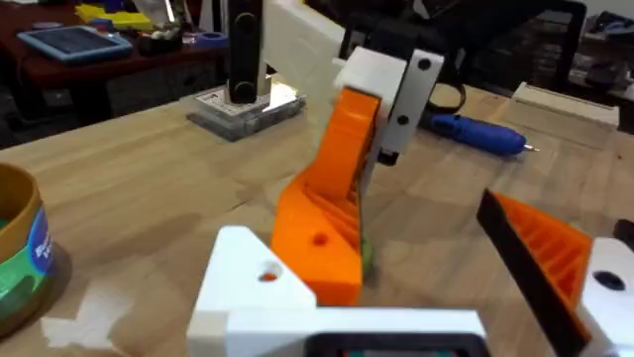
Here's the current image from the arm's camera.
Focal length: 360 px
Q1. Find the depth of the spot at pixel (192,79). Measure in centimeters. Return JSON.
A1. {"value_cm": 264.1}

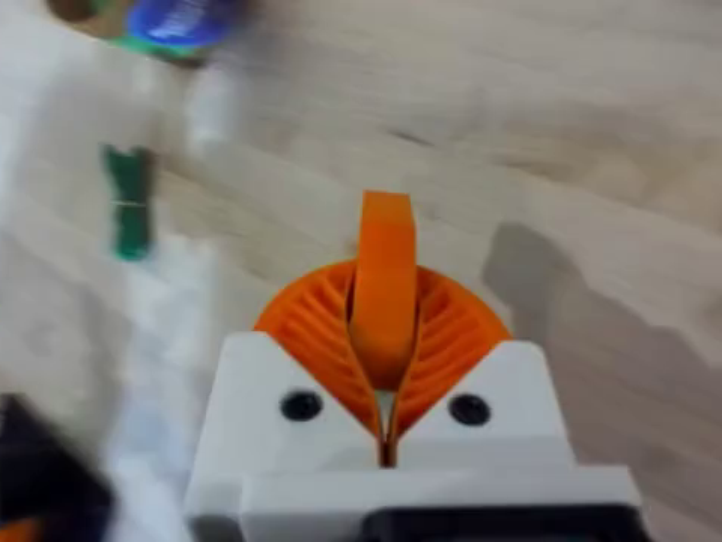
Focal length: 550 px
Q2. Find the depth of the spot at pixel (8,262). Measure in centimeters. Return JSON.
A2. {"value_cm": 59.5}

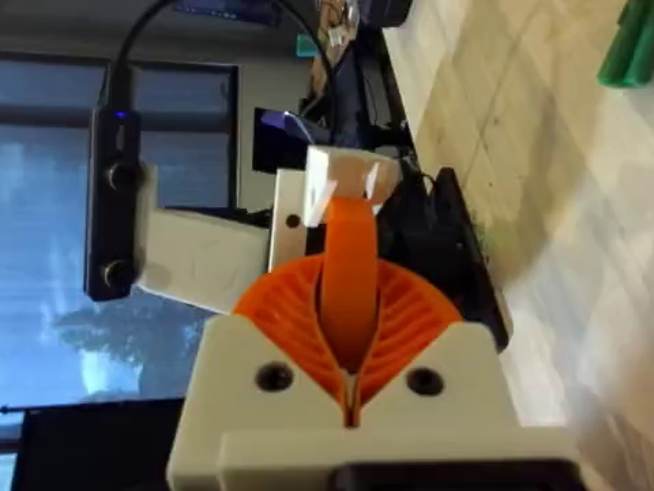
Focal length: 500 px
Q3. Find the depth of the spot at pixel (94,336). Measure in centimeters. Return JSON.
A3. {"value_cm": 187.0}

